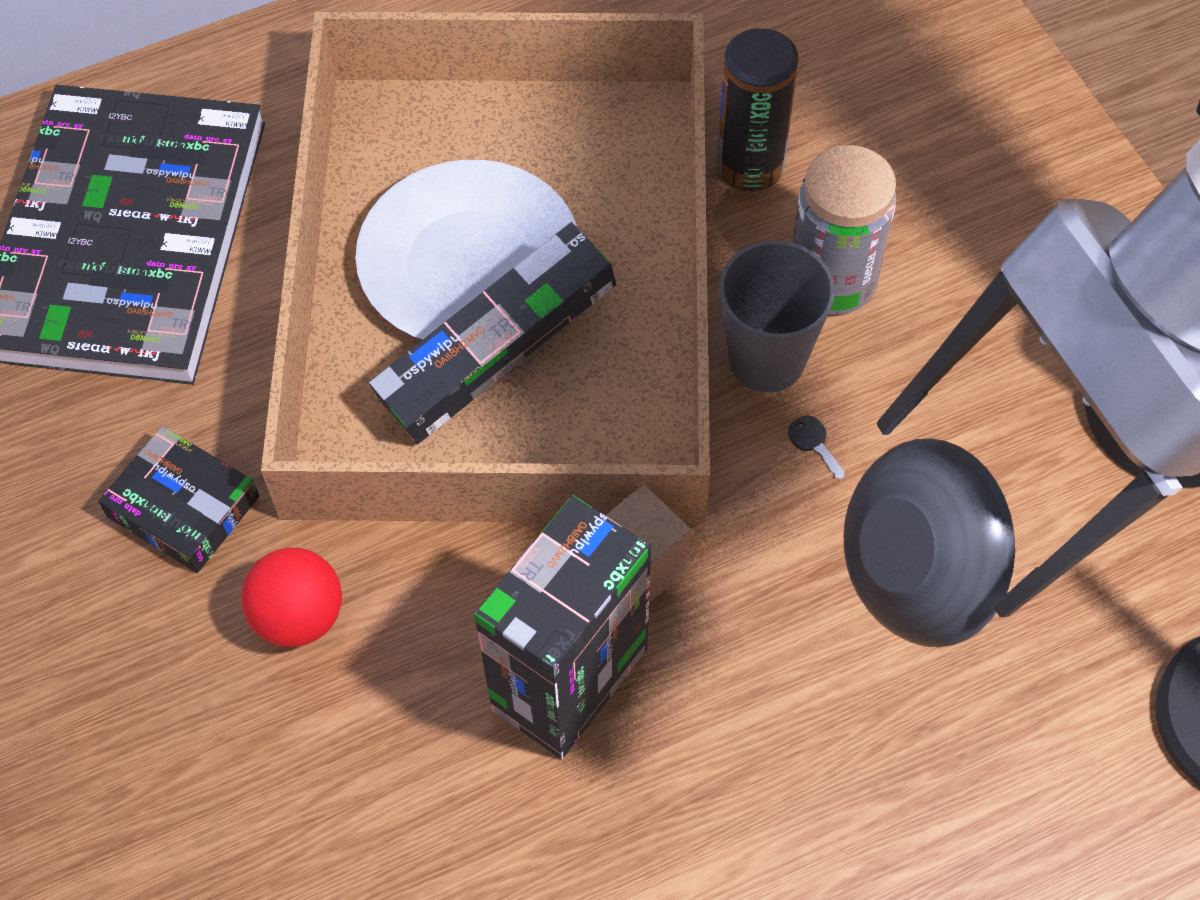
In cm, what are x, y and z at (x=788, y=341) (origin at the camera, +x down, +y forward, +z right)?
(-7.4, 123.2, 12.9)

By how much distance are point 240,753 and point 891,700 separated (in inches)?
17.07

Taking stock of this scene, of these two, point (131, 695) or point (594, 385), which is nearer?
point (131, 695)

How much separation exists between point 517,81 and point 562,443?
0.334 m

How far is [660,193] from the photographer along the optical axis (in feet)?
4.580

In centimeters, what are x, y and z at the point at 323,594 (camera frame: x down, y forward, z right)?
(9.5, 118.4, -18.2)

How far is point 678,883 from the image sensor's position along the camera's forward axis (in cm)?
114.6

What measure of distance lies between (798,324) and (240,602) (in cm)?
44.6

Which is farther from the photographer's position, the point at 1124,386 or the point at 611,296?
the point at 611,296

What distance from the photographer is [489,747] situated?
119.0cm

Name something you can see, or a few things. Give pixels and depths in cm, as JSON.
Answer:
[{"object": "cup", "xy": [777, 305], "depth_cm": 131.4}]

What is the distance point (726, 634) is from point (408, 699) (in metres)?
0.219

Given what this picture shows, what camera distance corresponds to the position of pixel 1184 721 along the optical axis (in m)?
1.174

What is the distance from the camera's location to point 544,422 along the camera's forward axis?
130.2cm

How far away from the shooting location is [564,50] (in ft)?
4.648

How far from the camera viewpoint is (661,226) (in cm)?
138.1

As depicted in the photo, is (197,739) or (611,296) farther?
(611,296)

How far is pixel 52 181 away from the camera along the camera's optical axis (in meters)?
1.383
